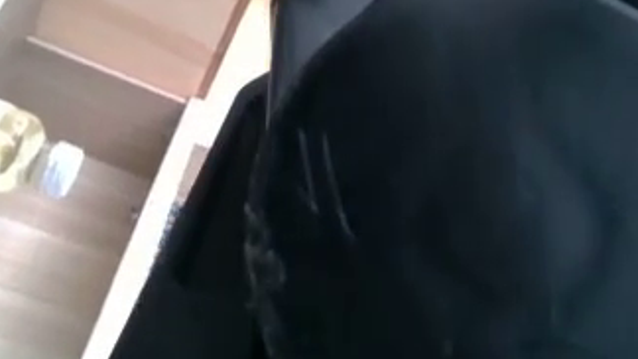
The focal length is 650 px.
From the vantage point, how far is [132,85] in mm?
905

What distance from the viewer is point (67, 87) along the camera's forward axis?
35.64 inches

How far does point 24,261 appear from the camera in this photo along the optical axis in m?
0.721

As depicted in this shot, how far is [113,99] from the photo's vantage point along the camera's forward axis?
0.914 meters

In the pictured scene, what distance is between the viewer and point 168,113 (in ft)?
3.035

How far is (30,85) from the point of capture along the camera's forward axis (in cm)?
90.3
